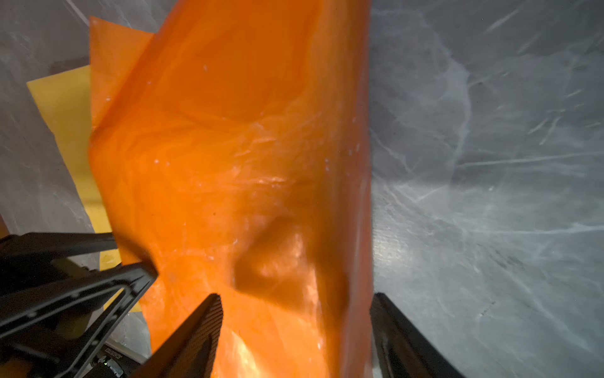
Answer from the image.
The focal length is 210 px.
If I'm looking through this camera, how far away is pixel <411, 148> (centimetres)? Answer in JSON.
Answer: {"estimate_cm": 12.8}
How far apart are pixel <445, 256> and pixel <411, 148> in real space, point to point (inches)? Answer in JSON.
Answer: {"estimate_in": 2.8}
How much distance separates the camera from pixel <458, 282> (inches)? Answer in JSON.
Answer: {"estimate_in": 5.5}
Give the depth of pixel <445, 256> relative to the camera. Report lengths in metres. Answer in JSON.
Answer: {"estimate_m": 0.138}
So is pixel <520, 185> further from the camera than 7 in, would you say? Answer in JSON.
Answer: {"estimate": false}
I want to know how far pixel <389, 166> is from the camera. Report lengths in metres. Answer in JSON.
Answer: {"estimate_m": 0.135}
